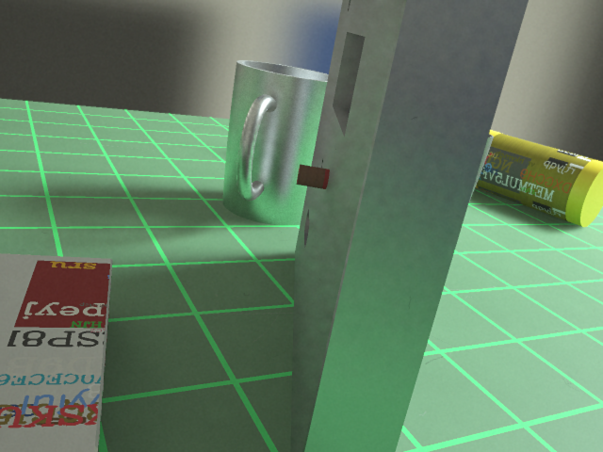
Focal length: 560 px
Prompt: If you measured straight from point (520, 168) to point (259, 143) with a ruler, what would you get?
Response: 31.6 cm

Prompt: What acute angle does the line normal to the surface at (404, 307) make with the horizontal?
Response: 0°

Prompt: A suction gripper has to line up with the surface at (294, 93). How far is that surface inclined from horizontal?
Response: 90°

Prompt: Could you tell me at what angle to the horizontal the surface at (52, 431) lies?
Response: 0°

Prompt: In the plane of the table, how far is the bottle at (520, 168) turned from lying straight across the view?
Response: 46°

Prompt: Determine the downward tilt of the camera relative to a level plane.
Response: 20°

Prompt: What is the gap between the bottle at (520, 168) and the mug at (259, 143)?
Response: 23.4 cm

